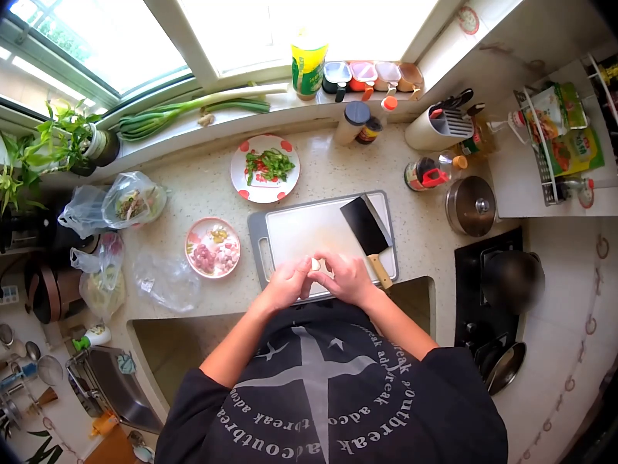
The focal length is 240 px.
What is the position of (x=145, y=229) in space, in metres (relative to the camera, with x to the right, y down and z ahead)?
(-0.564, -0.004, 0.687)

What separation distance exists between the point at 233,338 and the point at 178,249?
0.450 m

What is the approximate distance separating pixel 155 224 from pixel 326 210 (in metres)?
0.572

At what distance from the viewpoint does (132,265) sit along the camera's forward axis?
26.58 inches

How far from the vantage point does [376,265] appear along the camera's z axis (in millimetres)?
691

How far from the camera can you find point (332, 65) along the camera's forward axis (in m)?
0.501

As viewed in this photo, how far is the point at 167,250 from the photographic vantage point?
69.0 cm

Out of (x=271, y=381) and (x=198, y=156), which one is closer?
(x=271, y=381)

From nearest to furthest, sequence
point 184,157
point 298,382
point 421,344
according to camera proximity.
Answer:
point 298,382
point 421,344
point 184,157

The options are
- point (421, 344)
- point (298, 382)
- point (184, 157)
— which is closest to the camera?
point (298, 382)

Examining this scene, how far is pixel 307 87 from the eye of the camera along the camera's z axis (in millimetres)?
464

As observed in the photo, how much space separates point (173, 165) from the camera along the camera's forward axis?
0.663 m

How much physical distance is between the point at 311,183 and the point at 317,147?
0.117m

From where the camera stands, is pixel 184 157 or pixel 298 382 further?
pixel 184 157

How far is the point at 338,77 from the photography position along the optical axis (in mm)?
513

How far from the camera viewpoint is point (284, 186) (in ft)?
2.261

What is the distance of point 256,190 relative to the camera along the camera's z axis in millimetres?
687

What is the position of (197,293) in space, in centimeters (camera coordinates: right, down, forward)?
(-35.4, 19.8, 68.8)

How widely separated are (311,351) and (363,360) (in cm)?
9.6

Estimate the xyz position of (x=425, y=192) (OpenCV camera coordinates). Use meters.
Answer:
(0.398, -0.131, 0.736)

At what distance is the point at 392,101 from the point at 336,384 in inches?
22.21

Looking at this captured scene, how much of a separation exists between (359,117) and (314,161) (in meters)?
0.230

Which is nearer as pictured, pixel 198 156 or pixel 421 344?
pixel 421 344
